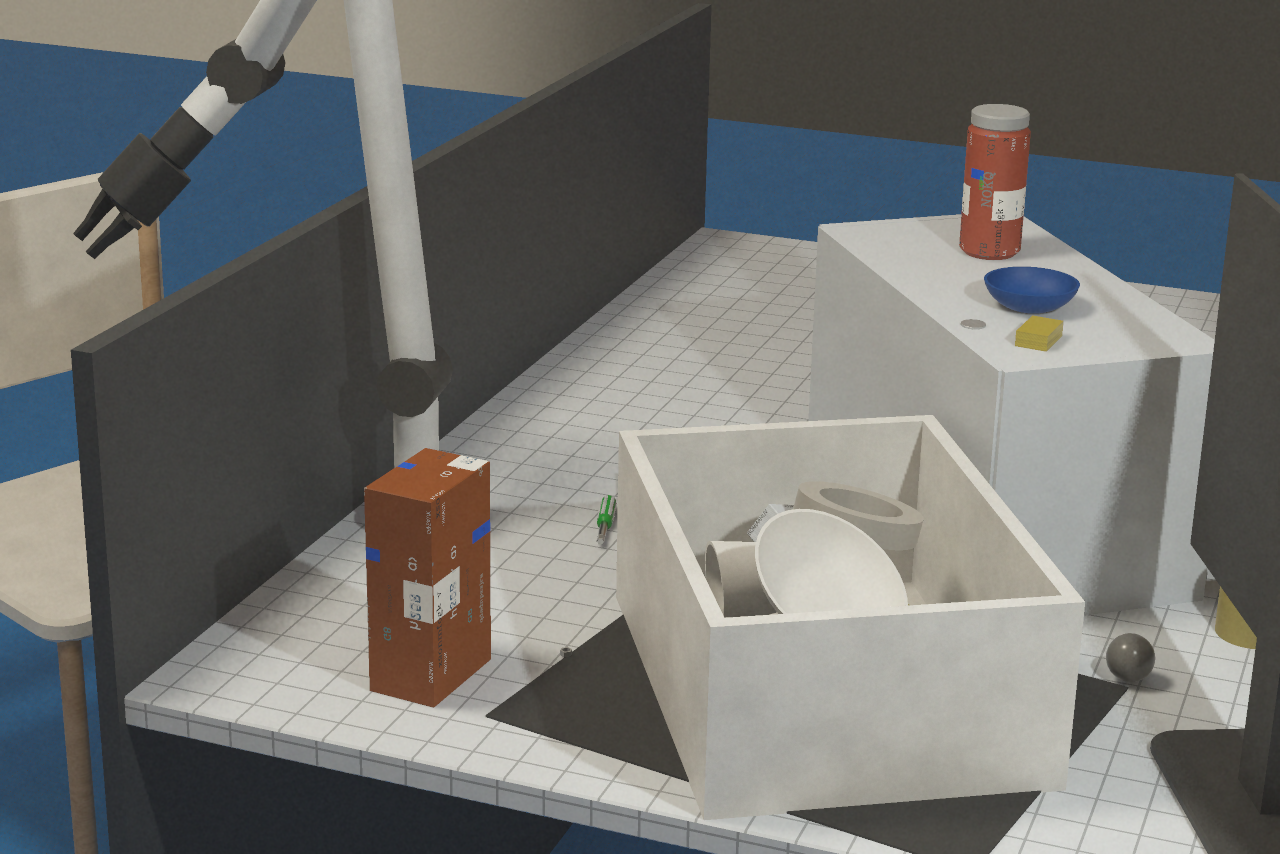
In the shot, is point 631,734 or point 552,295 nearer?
point 631,734

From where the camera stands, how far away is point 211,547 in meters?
2.08

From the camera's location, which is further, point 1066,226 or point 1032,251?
point 1066,226

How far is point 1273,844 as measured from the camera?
1.77 meters

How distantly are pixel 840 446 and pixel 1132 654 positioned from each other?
331mm

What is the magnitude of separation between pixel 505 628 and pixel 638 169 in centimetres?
103.9

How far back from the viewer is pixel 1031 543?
189.7 cm

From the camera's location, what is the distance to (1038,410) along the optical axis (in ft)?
6.75

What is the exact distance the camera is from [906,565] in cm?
220.1

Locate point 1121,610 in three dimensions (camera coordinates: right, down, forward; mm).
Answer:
(454, 173, 2167)

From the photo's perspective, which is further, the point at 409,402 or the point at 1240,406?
the point at 409,402

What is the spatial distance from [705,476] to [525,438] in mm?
451

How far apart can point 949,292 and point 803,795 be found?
24.49 inches

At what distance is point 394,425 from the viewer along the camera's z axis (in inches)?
88.51

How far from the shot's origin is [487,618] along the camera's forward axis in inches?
79.88

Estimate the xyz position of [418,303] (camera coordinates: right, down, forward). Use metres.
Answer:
(-0.212, -0.118, 2.194)

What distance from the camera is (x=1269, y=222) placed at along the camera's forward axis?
185.3 centimetres
